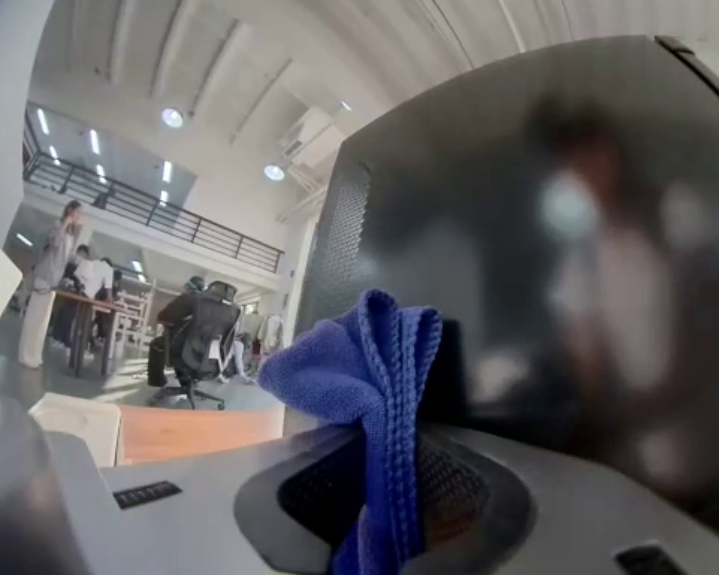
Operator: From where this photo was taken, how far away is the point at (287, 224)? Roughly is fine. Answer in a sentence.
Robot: From where the picture was taken, the point at (287, 224) is about 7.5 meters away.
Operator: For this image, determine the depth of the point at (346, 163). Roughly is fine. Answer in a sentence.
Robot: The photo places the point at (346, 163) at a depth of 0.2 meters.
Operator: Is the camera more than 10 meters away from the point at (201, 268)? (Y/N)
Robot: N
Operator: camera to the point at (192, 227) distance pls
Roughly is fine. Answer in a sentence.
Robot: Along the camera's viewing axis, the point at (192, 227) is 5.3 meters out.
